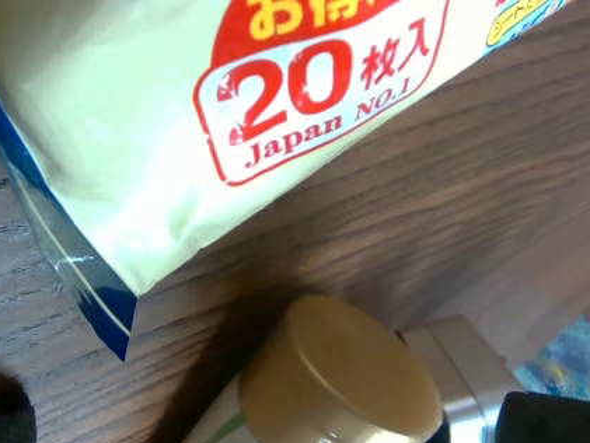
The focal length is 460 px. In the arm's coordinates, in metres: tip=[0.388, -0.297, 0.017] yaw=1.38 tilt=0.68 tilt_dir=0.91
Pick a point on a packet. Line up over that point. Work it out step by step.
Packet: at (167, 107)
Spot straight below the gripper: (181, 321)
Gap right in the picture ≈ -0.005 m
Gap up in the picture ≈ 0.063 m
Picture right, in the arm's axes = (cos(yaw), sin(yaw)) = (cos(1.38), sin(1.38)) = (0.190, 0.982)
Picture up, in the arm's axes = (-sin(yaw), cos(yaw)) = (-0.982, 0.190)
Move = gap right × picture right + gap up × picture up = -0.005 × (0.190, 0.982) + 0.063 × (-0.982, 0.190) = (-0.063, 0.007) m
New position = tip + move = (0.388, -0.297) + (-0.063, 0.007) = (0.325, -0.290) m
Distance to move = √((-0.063)² + 0.007²) = 0.063 m
Lined up before moving (within 0.02 m)? 0.063 ≥ 0.02, so no
